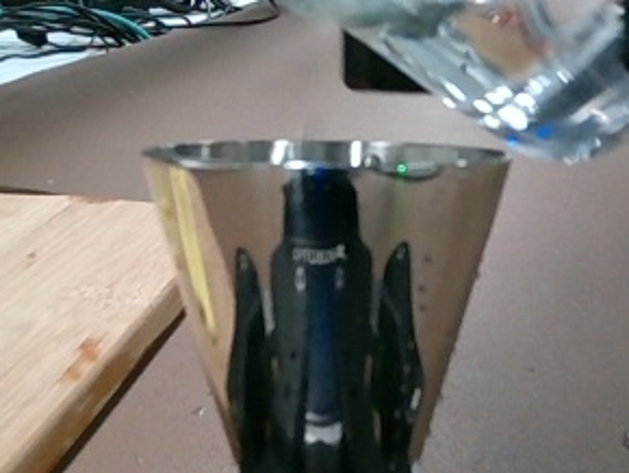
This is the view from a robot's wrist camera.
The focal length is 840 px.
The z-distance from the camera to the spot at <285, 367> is 10 centimetres.
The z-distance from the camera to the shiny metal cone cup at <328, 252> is 10 centimetres.
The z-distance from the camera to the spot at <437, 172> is 10 centimetres.
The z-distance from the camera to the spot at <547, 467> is 24 centimetres.
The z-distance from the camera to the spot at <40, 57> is 81 centimetres.
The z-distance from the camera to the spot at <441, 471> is 14 centimetres.
